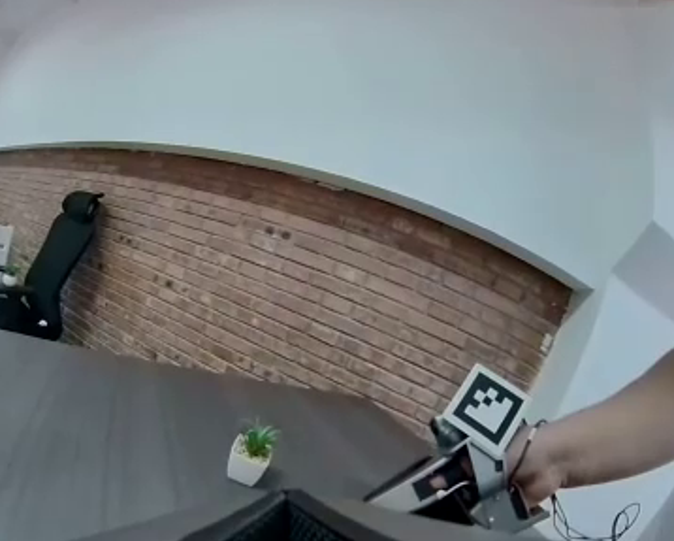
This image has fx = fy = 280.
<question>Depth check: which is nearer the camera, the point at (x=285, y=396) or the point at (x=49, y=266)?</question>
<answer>The point at (x=285, y=396)</answer>
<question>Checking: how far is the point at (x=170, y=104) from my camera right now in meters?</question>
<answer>Approx. 1.154 meters</answer>
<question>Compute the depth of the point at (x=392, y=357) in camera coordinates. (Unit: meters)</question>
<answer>Approx. 0.988 meters</answer>
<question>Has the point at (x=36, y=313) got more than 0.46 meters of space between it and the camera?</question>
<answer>Yes</answer>
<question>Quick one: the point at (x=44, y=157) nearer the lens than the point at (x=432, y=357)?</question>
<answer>No</answer>
